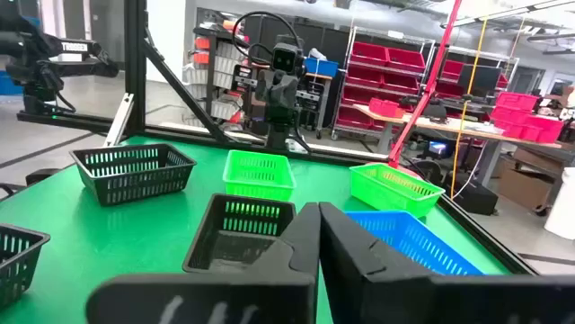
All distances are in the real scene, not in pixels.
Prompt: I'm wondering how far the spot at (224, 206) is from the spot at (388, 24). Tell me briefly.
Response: 5.093 m or so.

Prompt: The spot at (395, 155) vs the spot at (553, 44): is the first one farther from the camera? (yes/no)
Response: No.

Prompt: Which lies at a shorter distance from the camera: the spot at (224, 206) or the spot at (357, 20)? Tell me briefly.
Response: Should be the spot at (224, 206).

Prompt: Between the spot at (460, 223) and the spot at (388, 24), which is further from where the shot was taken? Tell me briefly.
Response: The spot at (388, 24) is farther.

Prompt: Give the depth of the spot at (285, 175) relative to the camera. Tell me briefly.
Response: 0.531 m or so.

